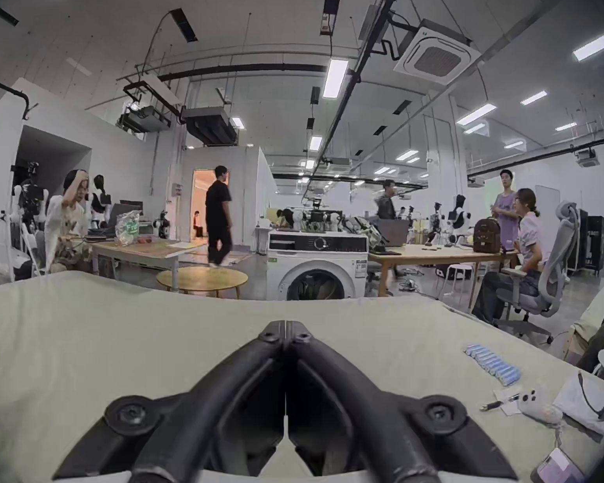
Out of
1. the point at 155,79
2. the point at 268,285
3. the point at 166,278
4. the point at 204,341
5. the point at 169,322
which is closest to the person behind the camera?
the point at 204,341

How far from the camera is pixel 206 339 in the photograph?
0.543 m

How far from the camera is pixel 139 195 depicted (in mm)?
4708

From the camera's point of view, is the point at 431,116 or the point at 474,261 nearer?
the point at 474,261

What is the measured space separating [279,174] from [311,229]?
6274 millimetres

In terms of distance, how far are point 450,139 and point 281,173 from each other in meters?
6.062

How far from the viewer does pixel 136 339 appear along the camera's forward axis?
0.446 m

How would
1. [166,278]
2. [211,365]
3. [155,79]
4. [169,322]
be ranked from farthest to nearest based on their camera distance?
[155,79], [166,278], [169,322], [211,365]

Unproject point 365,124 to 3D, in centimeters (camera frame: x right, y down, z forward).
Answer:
(261.1, -462.5, 791.0)

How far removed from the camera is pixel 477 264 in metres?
1.967

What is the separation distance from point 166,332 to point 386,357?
0.604 metres

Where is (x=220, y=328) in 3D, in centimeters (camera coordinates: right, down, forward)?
(-24.6, 27.4, 62.5)

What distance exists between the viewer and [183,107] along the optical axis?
446.1cm

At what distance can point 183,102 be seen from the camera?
14.845 feet

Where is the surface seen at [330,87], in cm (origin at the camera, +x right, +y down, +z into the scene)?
(58.2, -278.8, 339.9)

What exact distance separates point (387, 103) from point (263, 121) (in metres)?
4.604

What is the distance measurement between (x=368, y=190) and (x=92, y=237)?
8.282 meters

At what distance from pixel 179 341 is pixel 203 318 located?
0.596ft

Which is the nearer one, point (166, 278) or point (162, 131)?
point (166, 278)

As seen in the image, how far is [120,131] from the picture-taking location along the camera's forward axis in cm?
372.0

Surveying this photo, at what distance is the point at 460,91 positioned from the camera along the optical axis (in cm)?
470.2

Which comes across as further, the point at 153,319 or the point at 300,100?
the point at 300,100

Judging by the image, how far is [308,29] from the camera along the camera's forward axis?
3124 millimetres
